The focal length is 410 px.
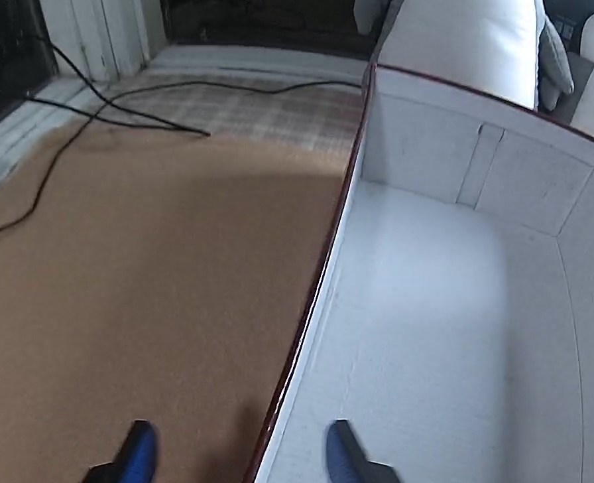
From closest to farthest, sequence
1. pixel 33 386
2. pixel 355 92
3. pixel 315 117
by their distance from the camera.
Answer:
pixel 33 386, pixel 315 117, pixel 355 92

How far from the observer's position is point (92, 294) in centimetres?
23.9

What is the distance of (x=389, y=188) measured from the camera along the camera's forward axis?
32.6cm

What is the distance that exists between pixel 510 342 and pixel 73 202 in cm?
34.4

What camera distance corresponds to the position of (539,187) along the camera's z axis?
0.287 m

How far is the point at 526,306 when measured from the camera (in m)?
0.253

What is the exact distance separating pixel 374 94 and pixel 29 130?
371 millimetres

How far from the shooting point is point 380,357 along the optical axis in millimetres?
218

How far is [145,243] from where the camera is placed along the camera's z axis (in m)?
0.272

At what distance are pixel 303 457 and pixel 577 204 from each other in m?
0.285

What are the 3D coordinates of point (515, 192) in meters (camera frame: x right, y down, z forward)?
(0.177, -0.047, 0.297)

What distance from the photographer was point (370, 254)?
0.892 ft

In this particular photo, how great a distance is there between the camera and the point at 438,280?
0.262 meters

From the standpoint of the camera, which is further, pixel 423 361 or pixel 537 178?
pixel 537 178

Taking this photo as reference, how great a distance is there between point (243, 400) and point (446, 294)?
147 mm

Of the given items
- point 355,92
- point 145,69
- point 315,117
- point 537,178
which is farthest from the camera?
point 145,69

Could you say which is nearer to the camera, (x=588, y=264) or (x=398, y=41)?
(x=588, y=264)

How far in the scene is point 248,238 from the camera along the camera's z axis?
279 millimetres

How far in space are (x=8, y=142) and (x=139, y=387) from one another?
343 millimetres

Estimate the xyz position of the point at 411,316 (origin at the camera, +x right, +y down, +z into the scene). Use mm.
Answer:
(70, 43, 239)

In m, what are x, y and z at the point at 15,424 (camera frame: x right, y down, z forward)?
(-0.158, 0.097, 0.172)

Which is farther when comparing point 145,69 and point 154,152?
point 145,69

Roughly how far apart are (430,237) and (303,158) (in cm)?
12.9
